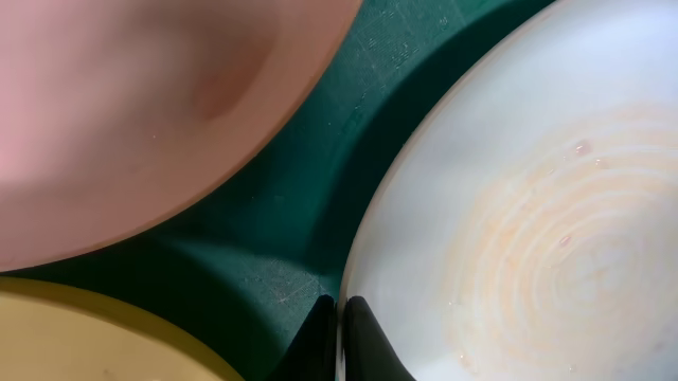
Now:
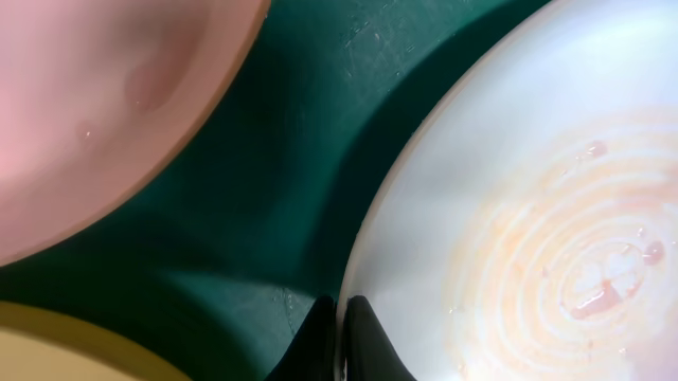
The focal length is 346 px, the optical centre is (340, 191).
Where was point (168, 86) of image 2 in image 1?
[235, 98]
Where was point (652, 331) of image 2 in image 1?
[648, 340]
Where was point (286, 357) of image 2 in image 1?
on the gripper
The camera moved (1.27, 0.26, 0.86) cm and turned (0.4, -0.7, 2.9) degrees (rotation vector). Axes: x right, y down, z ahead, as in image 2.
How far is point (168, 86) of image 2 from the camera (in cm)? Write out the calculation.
Match in image 1: (235, 98)
Lens distortion: small
Corrected for the turn = (235, 98) rotated by (-0.4, 0.7, -2.9) degrees = (235, 106)
Disparity in x = 235 - 168 = 67 px
Pixels from centre = 235 - 340 = -105 px
Depth = (focal length · move right - pixels from centre · move ahead) / disparity = (346 · 1.27 - (-105) · 0.86) / 67 = (439.42 - (-90.3)) / 67 = 529.72 / 67 = 7.9 cm
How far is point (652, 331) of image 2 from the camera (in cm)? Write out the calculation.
Match in image 1: (648, 340)
Lens distortion: small
Corrected for the turn = (648, 340) rotated by (-0.4, 0.7, -2.9) degrees = (664, 328)
Disparity in x = 664 - 652 = 12 px
Pixels from centre = 664 - 340 = 324 px
Depth = (focal length · move right - pixels from centre · move ahead) / disparity = (346 · 1.27 - 324 · 0.86) / 12 = (439.42 - 278.64) / 12 = 160.78 / 12 = 13.4 cm
